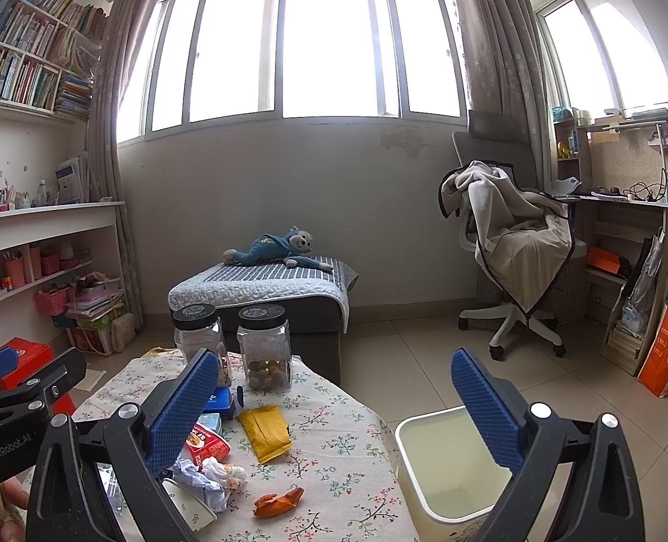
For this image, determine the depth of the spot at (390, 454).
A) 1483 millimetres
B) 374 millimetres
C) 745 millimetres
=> B
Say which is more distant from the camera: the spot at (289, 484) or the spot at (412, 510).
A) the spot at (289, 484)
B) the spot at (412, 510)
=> A
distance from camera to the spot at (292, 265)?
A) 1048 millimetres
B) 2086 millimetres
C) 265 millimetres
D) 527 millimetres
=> A
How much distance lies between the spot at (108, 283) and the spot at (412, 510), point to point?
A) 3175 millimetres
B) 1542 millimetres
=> B
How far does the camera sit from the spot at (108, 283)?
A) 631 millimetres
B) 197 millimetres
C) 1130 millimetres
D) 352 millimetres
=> C
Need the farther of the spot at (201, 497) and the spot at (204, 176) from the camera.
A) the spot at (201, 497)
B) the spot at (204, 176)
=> B
